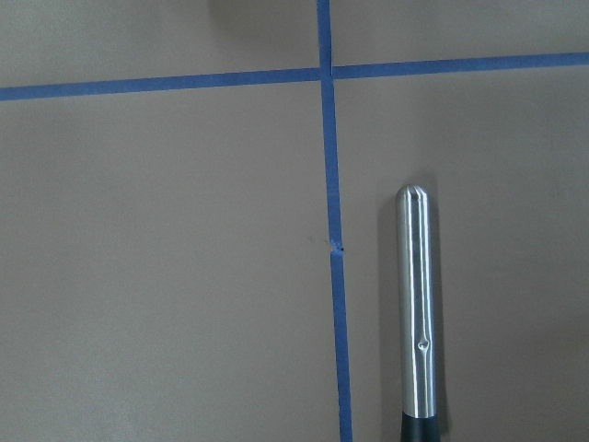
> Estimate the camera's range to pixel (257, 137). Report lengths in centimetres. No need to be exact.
34
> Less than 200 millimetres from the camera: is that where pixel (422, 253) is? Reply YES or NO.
NO.
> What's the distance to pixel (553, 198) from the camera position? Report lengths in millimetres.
336
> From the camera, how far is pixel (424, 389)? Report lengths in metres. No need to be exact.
0.33
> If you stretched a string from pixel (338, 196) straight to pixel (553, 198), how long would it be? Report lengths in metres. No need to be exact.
0.17
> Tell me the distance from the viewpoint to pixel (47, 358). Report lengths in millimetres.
347
